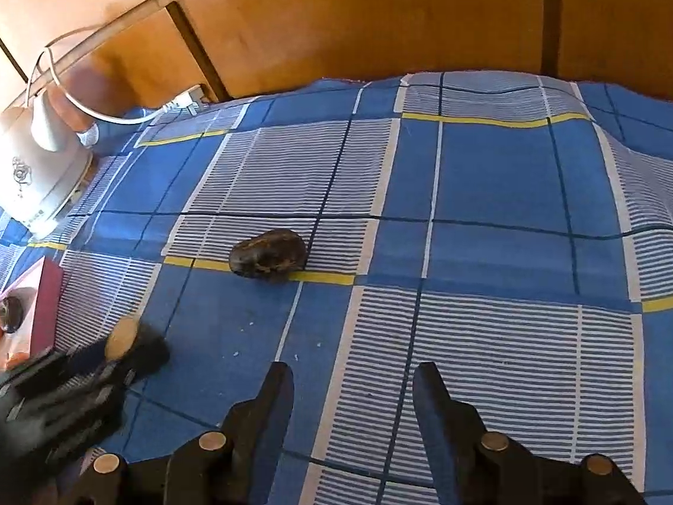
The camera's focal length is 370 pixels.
Q: What would you say the width of the dark brown fruit located at (x=272, y=254) is? Tell me briefly.
A: It's about 27 millimetres across.
Q: What is the true length of the dark brown fruit located at (x=272, y=254), not its size in pixels? Tell me briefly.
A: Looks like 48 millimetres.
